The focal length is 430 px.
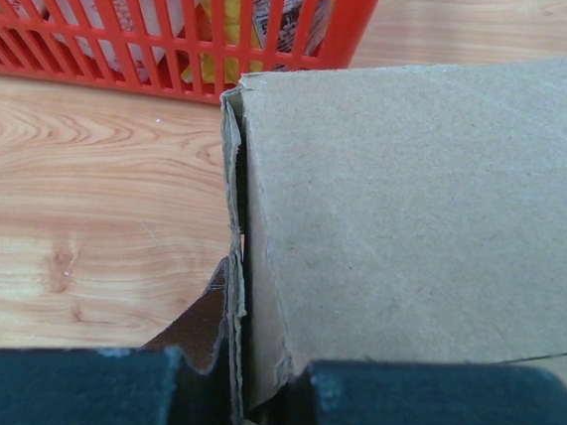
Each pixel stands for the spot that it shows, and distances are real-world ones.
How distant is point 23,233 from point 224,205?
126 mm

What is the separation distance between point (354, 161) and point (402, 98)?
0.029 meters

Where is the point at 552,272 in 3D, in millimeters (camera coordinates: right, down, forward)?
(52, 12, 87)

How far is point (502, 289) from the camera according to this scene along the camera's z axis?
84mm

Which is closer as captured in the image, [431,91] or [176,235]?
[431,91]

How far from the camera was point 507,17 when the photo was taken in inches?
14.20

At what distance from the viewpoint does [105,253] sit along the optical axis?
25.1cm

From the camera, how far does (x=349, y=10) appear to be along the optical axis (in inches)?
8.02

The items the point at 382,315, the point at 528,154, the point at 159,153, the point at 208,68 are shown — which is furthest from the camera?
the point at 159,153

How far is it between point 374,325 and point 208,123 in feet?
0.798

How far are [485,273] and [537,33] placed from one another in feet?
1.146

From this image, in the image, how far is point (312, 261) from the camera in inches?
3.37

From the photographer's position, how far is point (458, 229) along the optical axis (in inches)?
3.65

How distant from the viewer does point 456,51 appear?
34.1 cm

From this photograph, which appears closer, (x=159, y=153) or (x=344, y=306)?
(x=344, y=306)

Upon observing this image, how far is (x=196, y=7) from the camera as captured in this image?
0.711 ft

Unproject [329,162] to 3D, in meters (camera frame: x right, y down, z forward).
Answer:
(0.010, -0.012, 0.103)

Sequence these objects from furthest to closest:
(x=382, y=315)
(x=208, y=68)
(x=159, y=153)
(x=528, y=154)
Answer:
(x=159, y=153) → (x=208, y=68) → (x=528, y=154) → (x=382, y=315)

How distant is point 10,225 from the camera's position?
25.4cm

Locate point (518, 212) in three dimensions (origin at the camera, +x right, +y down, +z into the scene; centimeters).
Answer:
(5.0, 0.0, 9.6)

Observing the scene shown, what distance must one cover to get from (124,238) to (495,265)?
0.717 feet

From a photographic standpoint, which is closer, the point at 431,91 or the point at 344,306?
the point at 344,306
